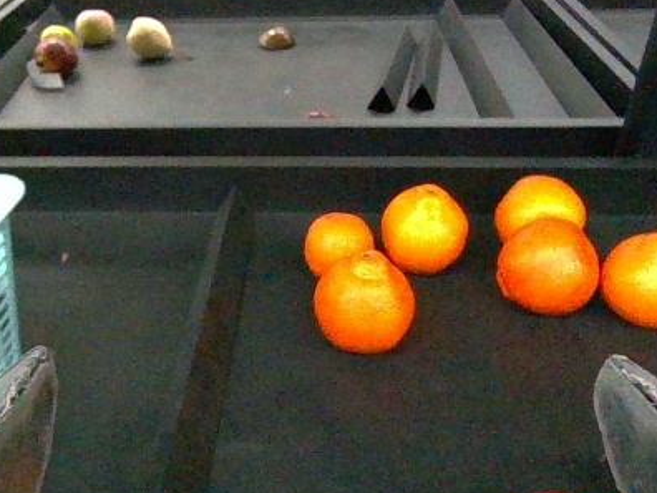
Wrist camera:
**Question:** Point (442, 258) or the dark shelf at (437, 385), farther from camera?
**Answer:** point (442, 258)

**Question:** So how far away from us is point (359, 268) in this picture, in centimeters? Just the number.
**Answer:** 63.3

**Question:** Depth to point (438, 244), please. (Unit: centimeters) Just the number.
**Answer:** 71.2

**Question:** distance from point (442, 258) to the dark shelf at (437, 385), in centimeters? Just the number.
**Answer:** 15.6

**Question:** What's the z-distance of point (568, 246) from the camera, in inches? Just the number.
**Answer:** 26.0

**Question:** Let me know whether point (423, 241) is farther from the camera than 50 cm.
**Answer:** yes

